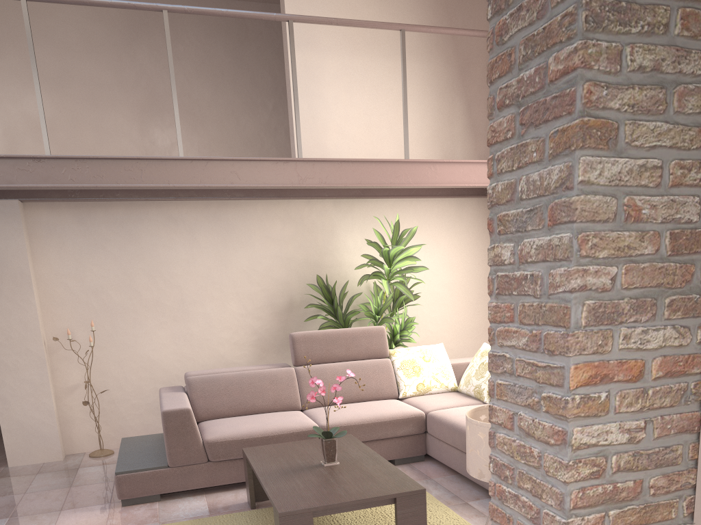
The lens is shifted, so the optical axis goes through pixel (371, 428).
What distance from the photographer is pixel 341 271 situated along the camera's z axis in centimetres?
570

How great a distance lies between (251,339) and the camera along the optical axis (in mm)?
5560

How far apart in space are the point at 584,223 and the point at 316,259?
174 inches

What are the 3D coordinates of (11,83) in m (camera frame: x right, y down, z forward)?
(-3.53, -3.38, 6.09)

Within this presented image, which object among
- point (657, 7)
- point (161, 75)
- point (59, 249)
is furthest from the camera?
point (161, 75)

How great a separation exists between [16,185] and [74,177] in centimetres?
37

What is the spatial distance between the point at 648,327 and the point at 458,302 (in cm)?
472

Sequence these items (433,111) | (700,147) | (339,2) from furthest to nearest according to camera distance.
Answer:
(433,111) > (339,2) > (700,147)

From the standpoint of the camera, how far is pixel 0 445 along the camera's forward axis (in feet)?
18.7

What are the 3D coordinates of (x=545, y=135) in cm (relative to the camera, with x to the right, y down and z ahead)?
(41, -69, 147)

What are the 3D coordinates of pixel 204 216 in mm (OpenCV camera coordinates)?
(-1407, -1784, 5222)

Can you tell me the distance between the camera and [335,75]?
5422 mm

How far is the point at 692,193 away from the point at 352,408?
3.23 metres

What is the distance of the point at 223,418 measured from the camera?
14.7 ft

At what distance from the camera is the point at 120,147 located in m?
6.50

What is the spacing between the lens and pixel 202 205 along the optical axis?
5.20 metres

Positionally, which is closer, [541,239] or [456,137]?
[541,239]

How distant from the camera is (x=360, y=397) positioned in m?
4.81

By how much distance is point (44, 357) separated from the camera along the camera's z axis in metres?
4.88

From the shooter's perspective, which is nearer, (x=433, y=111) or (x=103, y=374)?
(x=103, y=374)

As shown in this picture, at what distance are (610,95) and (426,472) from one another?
3.12 m

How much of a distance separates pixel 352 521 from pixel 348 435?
2.29 ft
